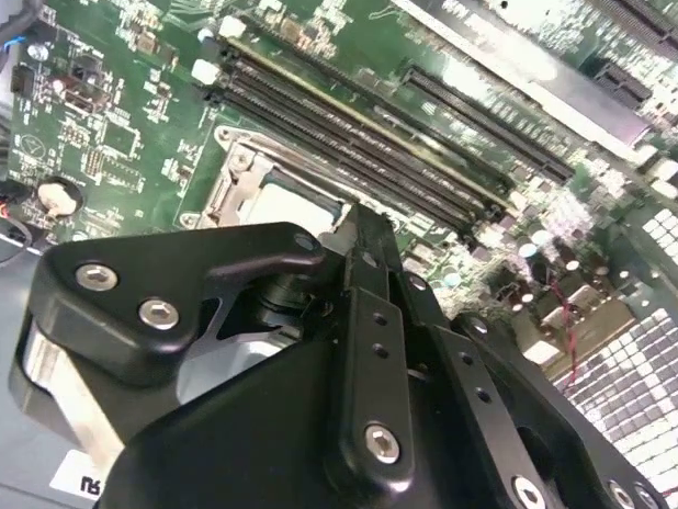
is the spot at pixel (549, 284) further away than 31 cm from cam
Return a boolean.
false
